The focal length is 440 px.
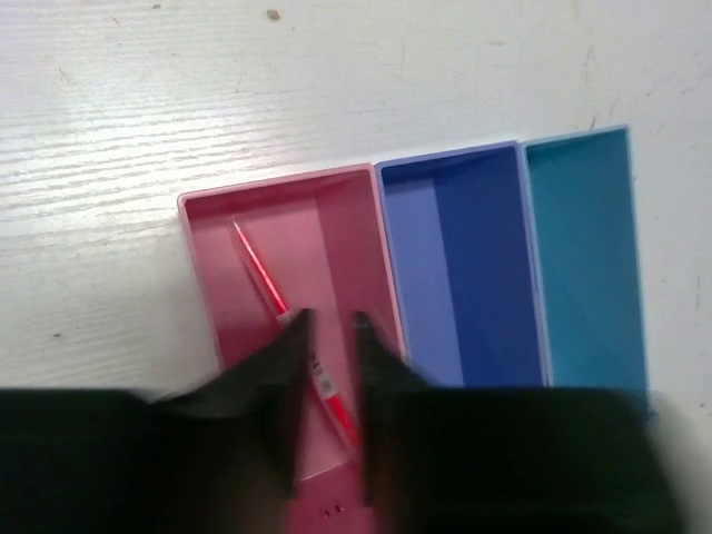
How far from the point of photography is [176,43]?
0.674ft

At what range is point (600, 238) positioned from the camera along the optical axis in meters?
0.251

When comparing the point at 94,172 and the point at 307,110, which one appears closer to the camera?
the point at 94,172

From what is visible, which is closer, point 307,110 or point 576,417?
point 576,417

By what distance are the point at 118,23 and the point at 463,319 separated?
0.235 metres

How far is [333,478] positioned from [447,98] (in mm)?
232

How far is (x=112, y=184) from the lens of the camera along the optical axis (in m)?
0.200

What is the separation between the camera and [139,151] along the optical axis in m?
0.203

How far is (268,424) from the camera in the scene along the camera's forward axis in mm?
75

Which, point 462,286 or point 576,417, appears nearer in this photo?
point 576,417

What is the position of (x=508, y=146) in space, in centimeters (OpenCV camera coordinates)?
(7.2, -5.6, 19.5)

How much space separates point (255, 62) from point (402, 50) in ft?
0.284

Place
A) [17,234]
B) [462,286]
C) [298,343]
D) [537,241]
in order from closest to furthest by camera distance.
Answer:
[298,343], [17,234], [462,286], [537,241]

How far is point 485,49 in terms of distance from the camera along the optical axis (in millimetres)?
272

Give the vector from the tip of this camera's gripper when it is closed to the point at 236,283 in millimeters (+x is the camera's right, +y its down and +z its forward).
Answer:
(-51, -11, 72)

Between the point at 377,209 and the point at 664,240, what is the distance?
0.997 feet

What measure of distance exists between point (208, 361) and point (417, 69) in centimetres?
20.1

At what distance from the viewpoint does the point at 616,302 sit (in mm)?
251

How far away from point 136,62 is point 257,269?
0.111 metres

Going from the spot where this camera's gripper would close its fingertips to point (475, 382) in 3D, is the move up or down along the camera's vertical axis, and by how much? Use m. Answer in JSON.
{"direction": "down", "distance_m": 0.052}

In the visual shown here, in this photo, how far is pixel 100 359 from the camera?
0.666 ft

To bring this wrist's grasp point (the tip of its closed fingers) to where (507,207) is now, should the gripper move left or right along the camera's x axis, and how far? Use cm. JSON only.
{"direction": "right", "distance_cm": 8.3}

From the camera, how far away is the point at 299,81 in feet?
0.752

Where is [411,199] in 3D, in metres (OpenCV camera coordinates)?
(0.037, -0.042, 0.256)

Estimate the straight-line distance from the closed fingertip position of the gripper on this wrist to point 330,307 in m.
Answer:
0.092

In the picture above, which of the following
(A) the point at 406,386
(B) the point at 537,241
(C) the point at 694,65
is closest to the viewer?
(A) the point at 406,386

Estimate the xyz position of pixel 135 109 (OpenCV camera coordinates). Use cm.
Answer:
(-9.8, -7.5, 20.1)
